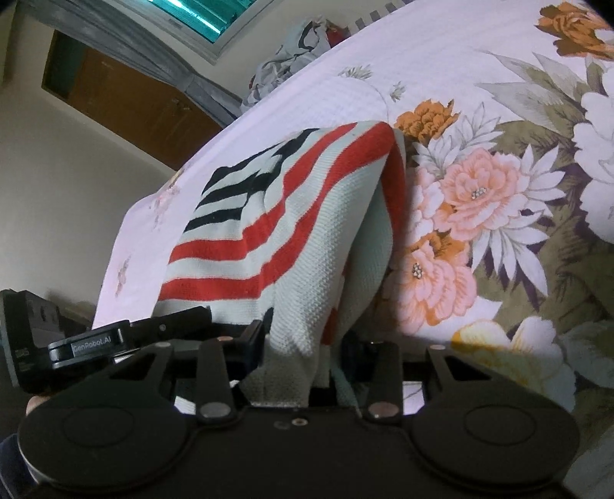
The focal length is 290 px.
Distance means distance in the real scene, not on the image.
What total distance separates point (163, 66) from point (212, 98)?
1.435 ft

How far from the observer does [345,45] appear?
308 millimetres

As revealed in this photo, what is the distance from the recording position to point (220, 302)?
0.174m

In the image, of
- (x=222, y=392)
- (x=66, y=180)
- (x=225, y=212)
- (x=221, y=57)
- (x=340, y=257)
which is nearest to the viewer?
(x=222, y=392)

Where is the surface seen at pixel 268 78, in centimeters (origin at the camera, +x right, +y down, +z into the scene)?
(-14.9, -81.0, 107.9)

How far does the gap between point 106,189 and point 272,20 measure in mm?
1881

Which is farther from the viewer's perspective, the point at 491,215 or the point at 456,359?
the point at 491,215

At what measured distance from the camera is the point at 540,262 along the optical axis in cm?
9.0

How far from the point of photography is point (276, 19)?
1226 millimetres

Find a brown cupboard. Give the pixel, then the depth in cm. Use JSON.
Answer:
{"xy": [127, 96], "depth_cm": 168.1}

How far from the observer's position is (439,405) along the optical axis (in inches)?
2.14

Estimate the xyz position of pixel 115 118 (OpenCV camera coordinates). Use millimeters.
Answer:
(-1621, -1237, 1862)

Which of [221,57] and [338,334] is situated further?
[221,57]

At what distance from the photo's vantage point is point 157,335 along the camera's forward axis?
0.164m

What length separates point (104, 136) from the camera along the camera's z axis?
1.990m

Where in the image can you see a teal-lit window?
(191,15)

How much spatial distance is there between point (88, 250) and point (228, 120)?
1.515 meters

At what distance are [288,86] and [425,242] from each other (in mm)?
358

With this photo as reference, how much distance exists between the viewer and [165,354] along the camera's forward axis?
8.0 centimetres
